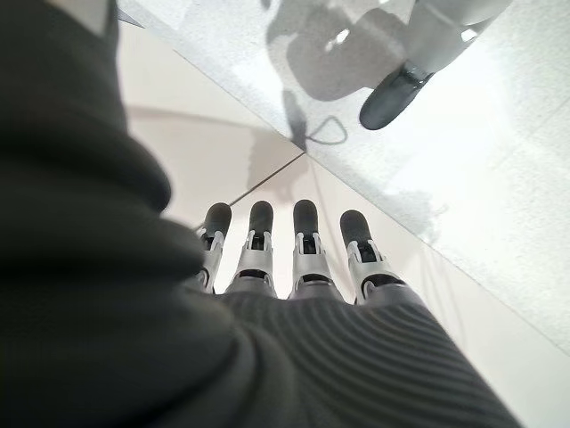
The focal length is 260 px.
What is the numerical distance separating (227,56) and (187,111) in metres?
0.293

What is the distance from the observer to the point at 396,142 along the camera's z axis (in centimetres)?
52.4

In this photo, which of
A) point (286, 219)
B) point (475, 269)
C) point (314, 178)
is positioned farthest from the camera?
point (475, 269)

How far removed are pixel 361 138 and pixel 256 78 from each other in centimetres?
25.0

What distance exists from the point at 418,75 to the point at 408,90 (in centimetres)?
3.4

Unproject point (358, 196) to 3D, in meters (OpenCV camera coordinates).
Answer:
(0.163, -0.036, 0.446)

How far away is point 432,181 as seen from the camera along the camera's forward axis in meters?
0.525

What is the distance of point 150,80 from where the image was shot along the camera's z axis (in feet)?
1.111

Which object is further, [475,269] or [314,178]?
[475,269]

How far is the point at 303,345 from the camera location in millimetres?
61

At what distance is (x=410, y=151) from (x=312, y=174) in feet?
0.825

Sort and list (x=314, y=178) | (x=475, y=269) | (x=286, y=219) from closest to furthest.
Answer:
1. (x=286, y=219)
2. (x=314, y=178)
3. (x=475, y=269)

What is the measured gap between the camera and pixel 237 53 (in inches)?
21.08

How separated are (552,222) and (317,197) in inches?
18.92

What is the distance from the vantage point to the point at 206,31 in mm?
537

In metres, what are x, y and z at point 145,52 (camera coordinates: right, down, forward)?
(-0.182, -0.259, 0.412)

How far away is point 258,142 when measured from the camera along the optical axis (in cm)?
39.1

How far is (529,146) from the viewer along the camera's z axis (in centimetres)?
46.6

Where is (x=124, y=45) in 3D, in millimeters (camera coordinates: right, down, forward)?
(-204, -256, 389)

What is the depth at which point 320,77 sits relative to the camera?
518 mm

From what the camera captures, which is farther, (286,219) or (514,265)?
(514,265)

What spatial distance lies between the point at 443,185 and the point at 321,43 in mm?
360

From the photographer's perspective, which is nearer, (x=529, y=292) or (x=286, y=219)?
(x=286, y=219)
